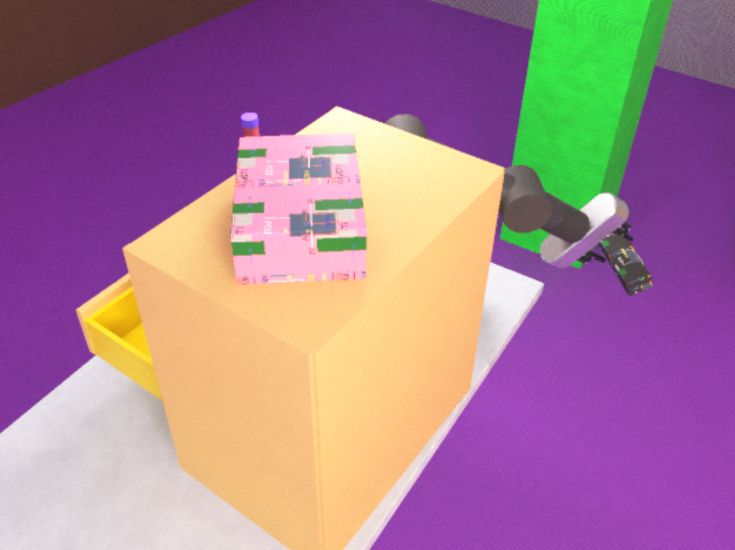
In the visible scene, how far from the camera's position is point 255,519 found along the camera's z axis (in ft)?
3.468

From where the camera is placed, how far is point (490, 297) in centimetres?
142.5

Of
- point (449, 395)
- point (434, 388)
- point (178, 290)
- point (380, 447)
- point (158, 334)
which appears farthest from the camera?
point (449, 395)

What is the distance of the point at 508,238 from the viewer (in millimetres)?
2676

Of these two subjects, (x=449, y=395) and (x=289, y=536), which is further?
(x=449, y=395)

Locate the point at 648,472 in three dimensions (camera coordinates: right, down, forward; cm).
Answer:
(73.9, 51.8, 199.0)

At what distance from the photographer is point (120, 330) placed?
1.156 m

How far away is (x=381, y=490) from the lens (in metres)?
1.079

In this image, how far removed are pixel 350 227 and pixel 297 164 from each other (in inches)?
5.22

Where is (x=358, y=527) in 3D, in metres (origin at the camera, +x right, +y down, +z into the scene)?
(-0.013, 0.357, 1.058)

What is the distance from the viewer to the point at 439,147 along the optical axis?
1.004m

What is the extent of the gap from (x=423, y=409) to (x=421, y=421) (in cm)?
2.9

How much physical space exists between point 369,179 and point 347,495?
1.346 feet

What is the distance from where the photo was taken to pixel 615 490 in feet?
6.394

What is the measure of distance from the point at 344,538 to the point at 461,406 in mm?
318

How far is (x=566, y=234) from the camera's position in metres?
1.221

